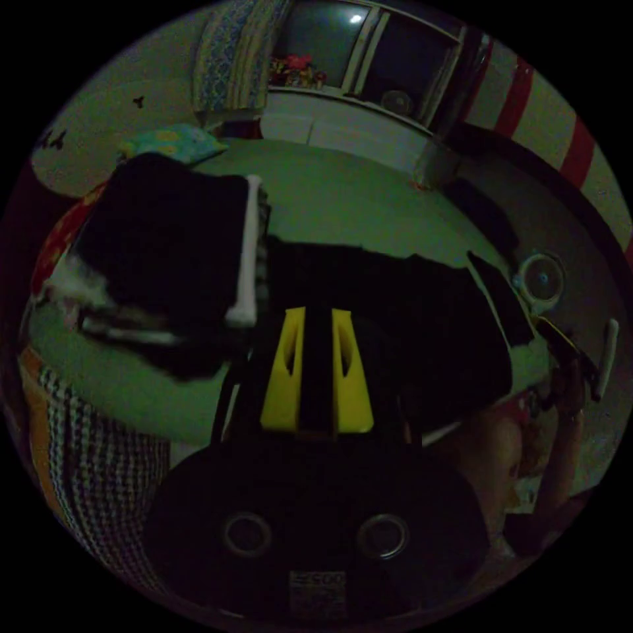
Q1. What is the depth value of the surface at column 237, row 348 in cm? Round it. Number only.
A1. 33

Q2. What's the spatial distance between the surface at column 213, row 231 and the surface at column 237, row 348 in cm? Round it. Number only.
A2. 23

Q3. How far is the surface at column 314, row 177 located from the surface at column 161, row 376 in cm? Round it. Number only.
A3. 110

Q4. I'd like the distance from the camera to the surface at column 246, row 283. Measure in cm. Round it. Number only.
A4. 31

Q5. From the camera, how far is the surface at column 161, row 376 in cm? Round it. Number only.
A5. 30

